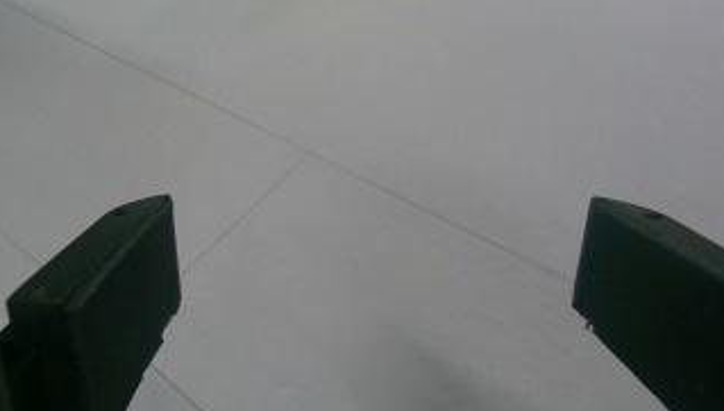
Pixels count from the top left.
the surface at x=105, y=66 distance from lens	22.9 cm.
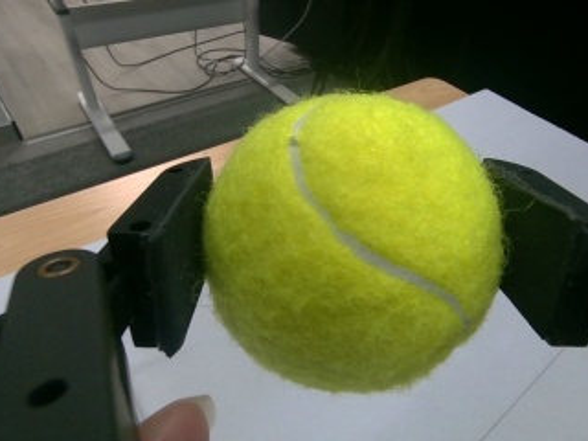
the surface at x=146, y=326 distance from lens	8.4 cm.
